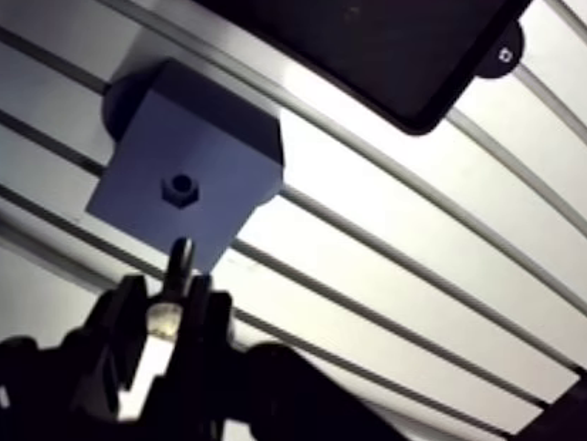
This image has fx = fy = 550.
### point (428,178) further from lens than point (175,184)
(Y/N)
Y.

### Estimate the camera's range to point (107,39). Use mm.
Approx. 286 mm.

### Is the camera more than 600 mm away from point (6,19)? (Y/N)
N.

